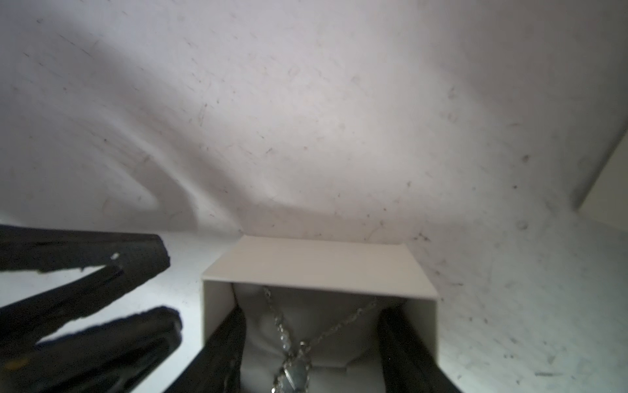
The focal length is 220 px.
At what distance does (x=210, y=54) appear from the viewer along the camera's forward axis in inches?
3.43

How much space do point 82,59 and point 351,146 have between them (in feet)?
0.391

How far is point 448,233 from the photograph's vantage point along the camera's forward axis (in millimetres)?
91

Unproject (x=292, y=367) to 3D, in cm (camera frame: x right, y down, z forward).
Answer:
(-0.8, 6.8, 9.3)

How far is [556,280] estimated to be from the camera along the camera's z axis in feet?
0.294

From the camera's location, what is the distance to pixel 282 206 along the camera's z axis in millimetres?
96

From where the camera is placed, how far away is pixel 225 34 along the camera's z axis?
0.085 meters

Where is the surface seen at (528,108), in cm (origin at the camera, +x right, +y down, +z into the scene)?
(7.8, -2.9, 7.9)

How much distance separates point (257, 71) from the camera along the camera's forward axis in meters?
0.086

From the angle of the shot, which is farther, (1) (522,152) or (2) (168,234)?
(2) (168,234)

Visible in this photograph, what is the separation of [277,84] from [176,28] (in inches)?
1.79

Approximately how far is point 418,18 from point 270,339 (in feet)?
0.420

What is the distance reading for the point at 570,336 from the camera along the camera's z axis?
9.3 centimetres

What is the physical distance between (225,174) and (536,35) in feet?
0.406

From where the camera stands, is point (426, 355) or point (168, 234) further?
point (168, 234)

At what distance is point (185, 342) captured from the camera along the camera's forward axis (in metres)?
0.119

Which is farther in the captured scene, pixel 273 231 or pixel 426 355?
pixel 273 231
